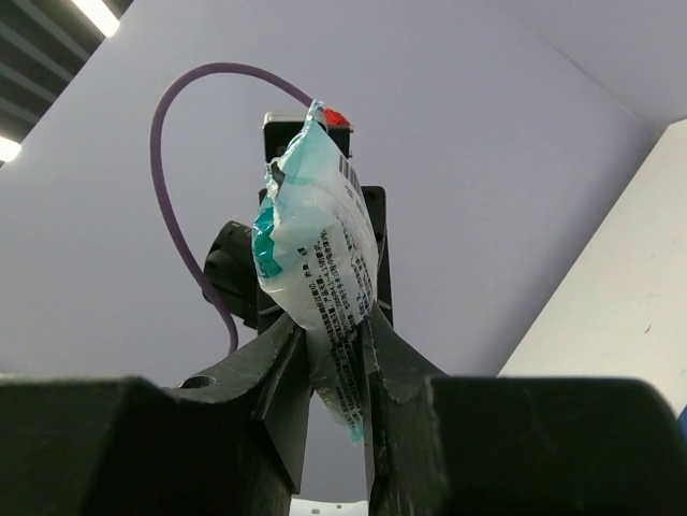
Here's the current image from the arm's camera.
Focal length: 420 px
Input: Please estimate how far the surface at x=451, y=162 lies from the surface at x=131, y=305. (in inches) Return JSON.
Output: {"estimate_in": 23.5}
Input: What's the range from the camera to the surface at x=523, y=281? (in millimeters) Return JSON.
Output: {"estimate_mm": 760}
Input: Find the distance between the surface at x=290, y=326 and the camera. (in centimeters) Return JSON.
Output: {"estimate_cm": 11.4}
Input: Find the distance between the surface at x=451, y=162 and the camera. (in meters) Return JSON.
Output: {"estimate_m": 0.747}
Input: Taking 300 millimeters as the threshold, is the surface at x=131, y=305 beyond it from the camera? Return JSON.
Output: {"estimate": true}
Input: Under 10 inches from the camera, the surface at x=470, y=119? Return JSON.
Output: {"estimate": false}
